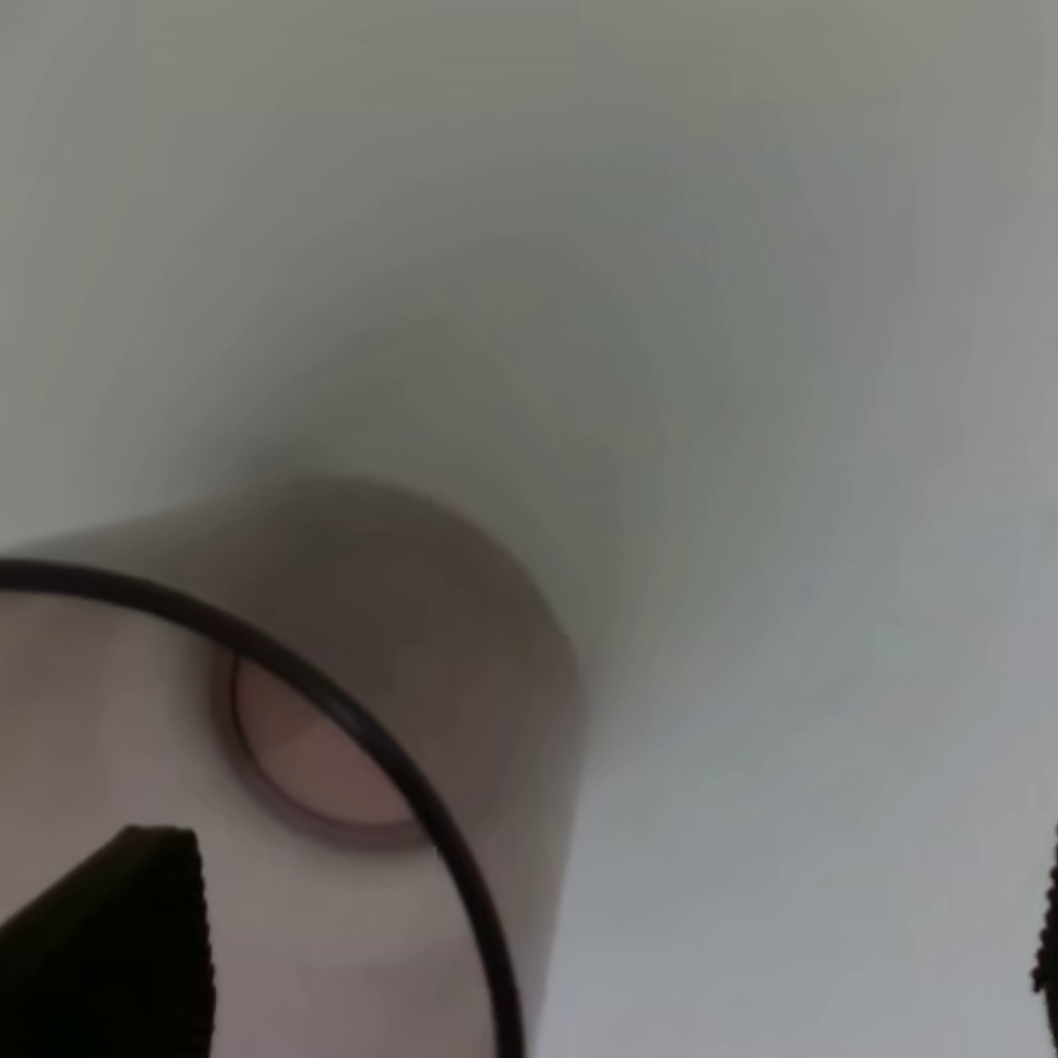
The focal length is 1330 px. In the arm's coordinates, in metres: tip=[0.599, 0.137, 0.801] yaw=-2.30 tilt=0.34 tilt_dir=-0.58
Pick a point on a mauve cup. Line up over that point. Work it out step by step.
Mauve cup: pixel (353, 832)
Where the gripper would land: (635, 708)
Offset right in the image ~ -0.042 m
Offset up in the image ~ -0.019 m
Image right, in the arm's axes = (cos(yaw), sin(yaw)) = (cos(-2.30), sin(-2.30)) = (-0.666, -0.746)
Image up, in the arm's axes = (-sin(yaw), cos(yaw)) = (0.746, -0.666)
Move = offset right * image right + offset up * image up = -0.042 * (-0.666, -0.746) + (-0.019) * (0.746, -0.666) = (0.014, 0.044) m
New position = tip + move = (0.599, 0.137) + (0.014, 0.044) = (0.613, 0.181) m
Length of the move = sqrt(0.014**2 + 0.044**2) = 0.046 m
Lined up before the move (within 0.02 m)? 0.046 >= 0.02, so no
